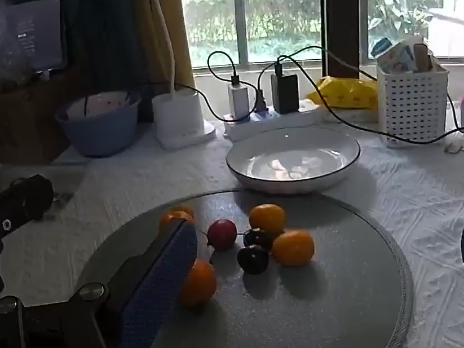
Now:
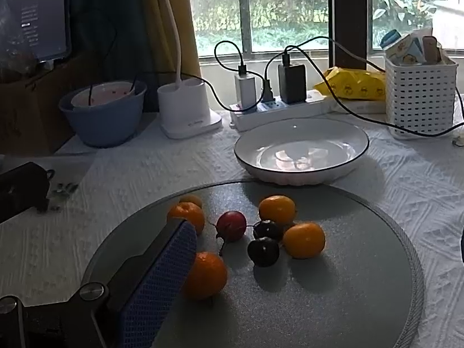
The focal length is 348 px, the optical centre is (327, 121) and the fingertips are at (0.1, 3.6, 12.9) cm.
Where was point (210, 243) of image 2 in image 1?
[201, 251]
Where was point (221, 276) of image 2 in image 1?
[211, 283]
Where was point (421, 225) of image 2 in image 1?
[411, 232]
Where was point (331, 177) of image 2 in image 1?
[323, 185]
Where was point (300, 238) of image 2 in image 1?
[289, 246]
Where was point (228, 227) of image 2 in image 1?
[218, 235]
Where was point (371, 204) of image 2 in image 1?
[362, 212]
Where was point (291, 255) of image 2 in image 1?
[281, 263]
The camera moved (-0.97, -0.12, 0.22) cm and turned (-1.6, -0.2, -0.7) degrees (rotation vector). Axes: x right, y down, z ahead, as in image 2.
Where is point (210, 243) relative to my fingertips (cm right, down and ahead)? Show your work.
In image 1: (201, 251)
Lens distortion: too large to triangulate
Estimated depth ≈ 31.2 cm
Right of the camera ≈ -11.5 cm
Down from the camera ≈ 11.9 cm
Offset = (right, down, depth) - fingertips = (-11.5, 11.9, 31.2) - (0.1, 3.6, 12.9) = (-11.6, 8.3, 18.3) cm
Between the fingers? no
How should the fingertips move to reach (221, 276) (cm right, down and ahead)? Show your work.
In image 1: (211, 283)
Lens distortion: too large to triangulate
Estimated depth ≈ 24.0 cm
Right of the camera ≈ -8.1 cm
Down from the camera ≈ 11.8 cm
Offset = (right, down, depth) - fingertips = (-8.1, 11.8, 24.0) - (0.1, 3.6, 12.9) = (-8.2, 8.2, 11.1) cm
Between the fingers? no
